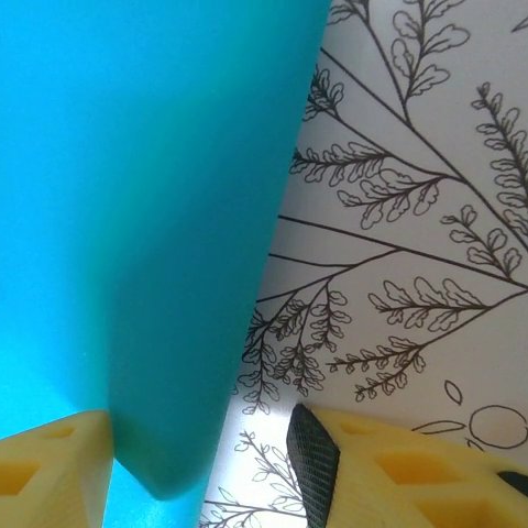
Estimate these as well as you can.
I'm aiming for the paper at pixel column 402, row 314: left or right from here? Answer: right
